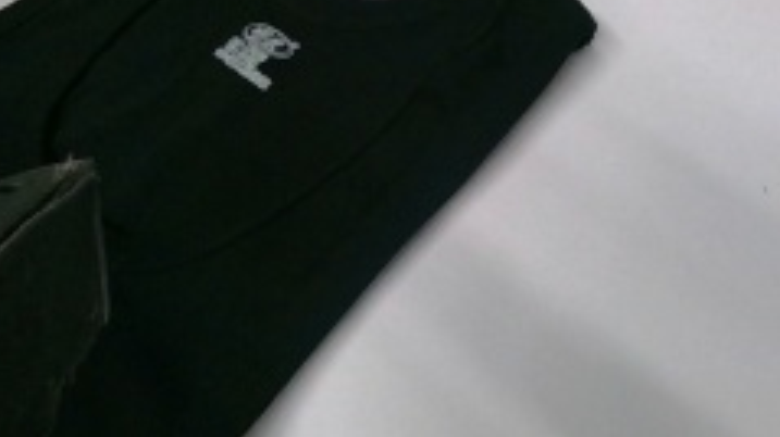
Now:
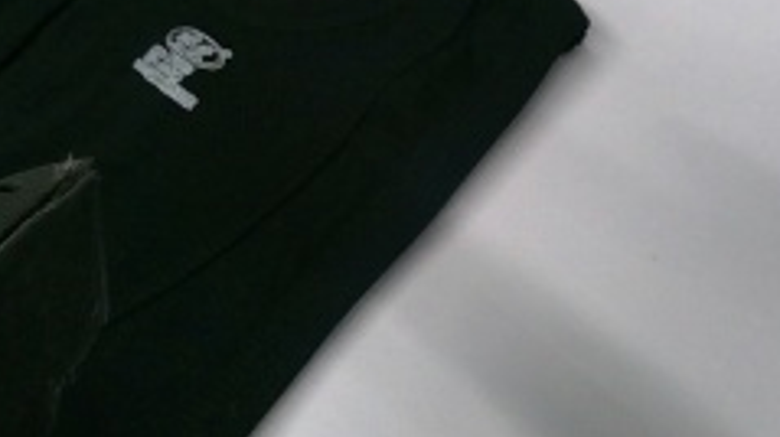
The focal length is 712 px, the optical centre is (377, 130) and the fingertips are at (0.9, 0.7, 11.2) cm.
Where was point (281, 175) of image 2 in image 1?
[343, 143]
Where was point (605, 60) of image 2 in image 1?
[608, 57]
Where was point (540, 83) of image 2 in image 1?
[554, 74]
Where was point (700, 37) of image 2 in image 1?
[685, 41]
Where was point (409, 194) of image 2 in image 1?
[447, 161]
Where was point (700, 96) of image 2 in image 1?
[684, 87]
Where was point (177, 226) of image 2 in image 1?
[256, 182]
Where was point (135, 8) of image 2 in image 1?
[215, 6]
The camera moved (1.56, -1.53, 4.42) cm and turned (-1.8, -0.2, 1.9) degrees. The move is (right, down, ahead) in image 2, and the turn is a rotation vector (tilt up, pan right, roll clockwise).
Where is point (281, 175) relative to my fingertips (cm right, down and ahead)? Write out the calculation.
Same point in image 1: (343, 143)
Lens distortion: small
Corrected for the turn = (343, 143) rotated by (1.8, 0.2, -1.9) degrees = (346, 122)
Shift in x = 346 − 281 = 65 px
Pixels from centre = 346 − 377 = -31 px
Depth = (focal length × move right − pixels from centre × move ahead) ÷ shift = (712 × 1.56 − (-31) × 4.42) ÷ 65 = (1110.72 − (-137.02)) ÷ 65 = 1247.74 ÷ 65 = 19.2 cm
Right of the camera = (x − centre x) × depth ÷ focal length = (281 − 377) × 19.2 ÷ 712 = -2.6 cm
Down from the camera = (y − centre y) × depth ÷ focal length = (175 − 130) × 19.2 ÷ 712 = 1.2 cm
From the fingertips = (right, down, depth) − fingertips = (-2.6, 1.2, 19.2) − (0.9, 0.7, 11.2) = (-3.5, 0.5, 8.0) cm
Between the fingers? no
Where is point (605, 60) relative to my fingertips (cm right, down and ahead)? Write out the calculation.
Same point in image 1: (608, 57)
Lens distortion: small
Corrected for the turn = (608, 57) rotated by (1.8, 0.2, -1.9) degrees = (609, 27)
Shift in y = 27 − 60 = -33 px
Pixels from centre = 27 − 130 = -103 px
Depth = (focal length × move down − pixels from centre × move ahead) ÷ shift = (712 × (-1.53) − (-103) × 4.42) ÷ (-33) = (-1089.36 − (-455.26)) ÷ (-33) = -634.1 ÷ (-33) = 19.2 cm
Right of the camera = (x − centre x) × depth ÷ focal length = (605 − 377) × 19.2 ÷ 712 = 6.1 cm
Down from the camera = (y − centre y) × depth ÷ focal length = (60 − 130) × 19.2 ÷ 712 = -1.9 cm
From the fingertips = (right, down, depth) − fingertips = (6.1, -1.9, 19.2) − (0.9, 0.7, 11.2) = (5.2, -2.6, 8.0) cm
Between the fingers? no
